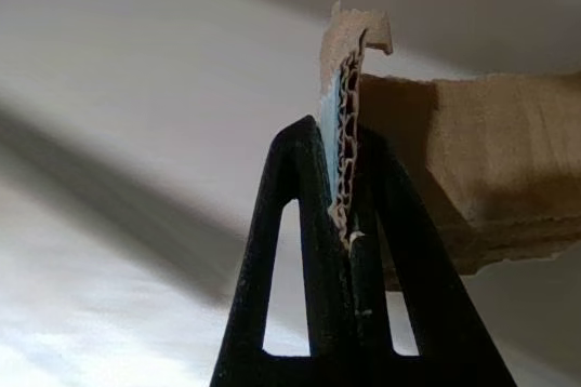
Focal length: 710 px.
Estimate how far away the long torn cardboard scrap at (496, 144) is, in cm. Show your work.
True size: about 4.1 cm
Edges: (469, 273), (512, 75)
Size in the image = sqrt((512 - 469)^2 + (273 - 75)^2) = 203 px
Distance = focal length * true size / size in the image = 710 * 4.1 / 203 = 14.3 cm
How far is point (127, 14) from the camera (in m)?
0.241
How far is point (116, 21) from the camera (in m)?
0.241
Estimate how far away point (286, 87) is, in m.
0.215
